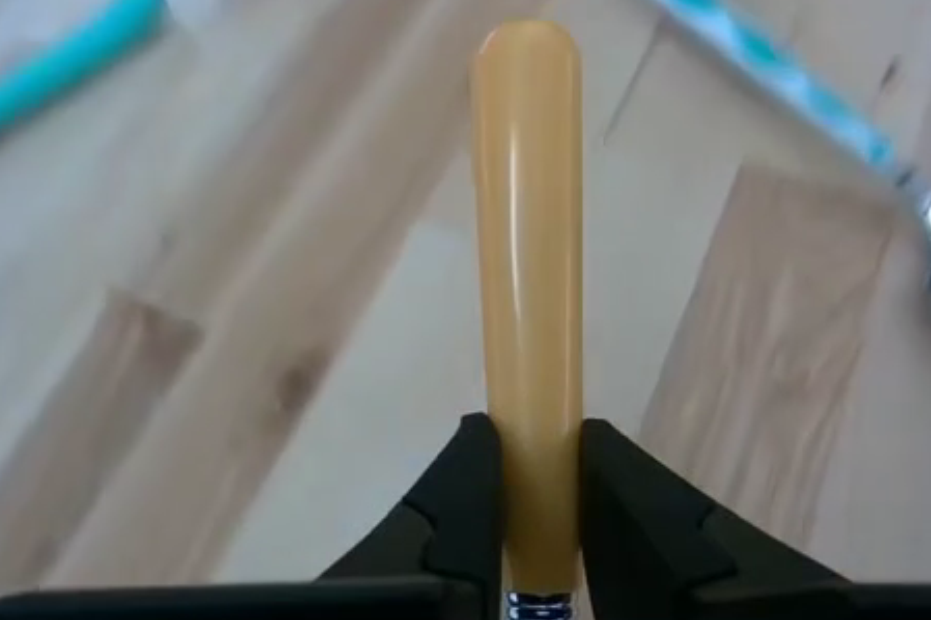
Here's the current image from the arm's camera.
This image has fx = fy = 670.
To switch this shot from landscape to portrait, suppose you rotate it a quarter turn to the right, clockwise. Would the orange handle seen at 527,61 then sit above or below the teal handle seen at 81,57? Below.
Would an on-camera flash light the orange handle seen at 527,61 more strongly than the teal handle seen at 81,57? Yes.
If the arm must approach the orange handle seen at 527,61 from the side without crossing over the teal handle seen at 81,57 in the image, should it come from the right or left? Right.
